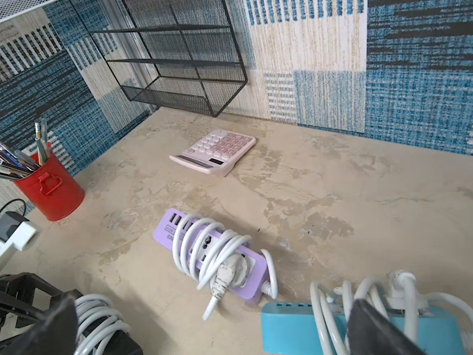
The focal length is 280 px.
How far ahead along the tool axis is the purple power strip seen at (250, 292) from the TCP? Round it. Answer in a sentence.

The remaining forward travel before the fingers are even with the purple power strip seen at (250, 292) is 6 inches.

left or right for the purple power strip seen at (250, 292)
Answer in a sentence.

Aligning the TCP with the purple power strip seen at (250, 292) requires a shift to the right.

